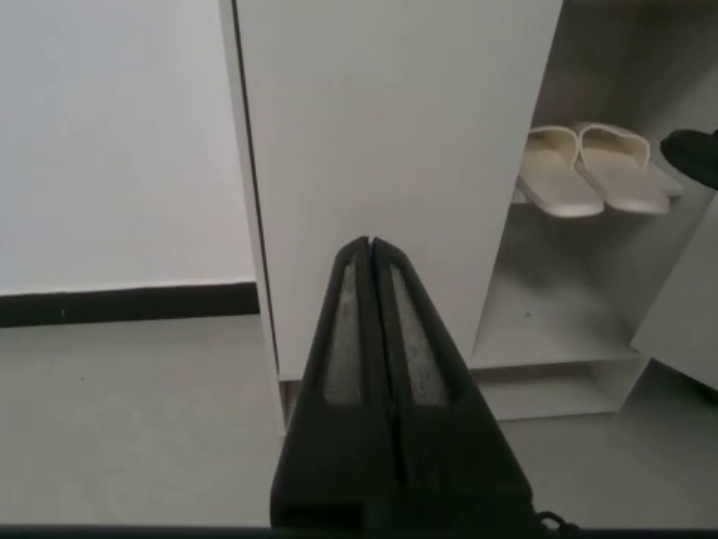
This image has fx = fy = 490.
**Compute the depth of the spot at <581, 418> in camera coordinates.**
Around 27.1 inches.

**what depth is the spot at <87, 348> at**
Around 29.0 inches.

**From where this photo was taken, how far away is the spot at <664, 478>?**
Around 24.7 inches.

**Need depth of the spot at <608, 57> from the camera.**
Around 24.5 inches.

